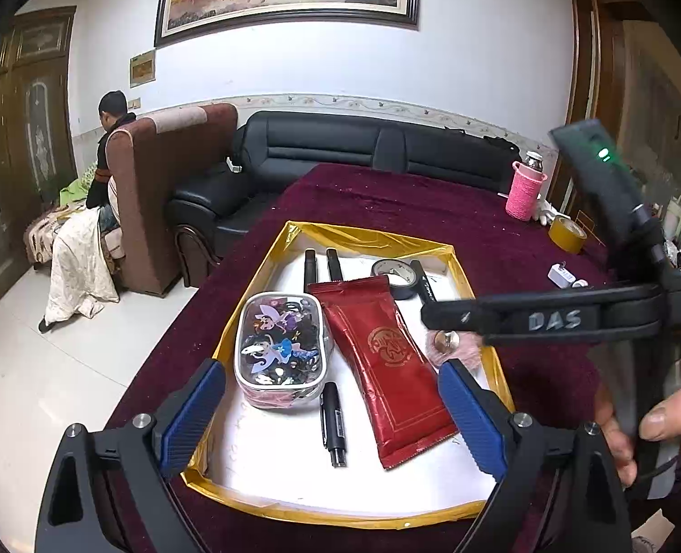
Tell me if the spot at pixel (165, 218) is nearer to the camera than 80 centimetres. no
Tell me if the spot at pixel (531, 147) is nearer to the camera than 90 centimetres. no
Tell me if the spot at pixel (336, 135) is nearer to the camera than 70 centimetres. no
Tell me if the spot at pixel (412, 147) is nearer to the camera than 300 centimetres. yes
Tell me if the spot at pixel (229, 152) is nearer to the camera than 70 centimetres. no
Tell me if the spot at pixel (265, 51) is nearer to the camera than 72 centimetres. no
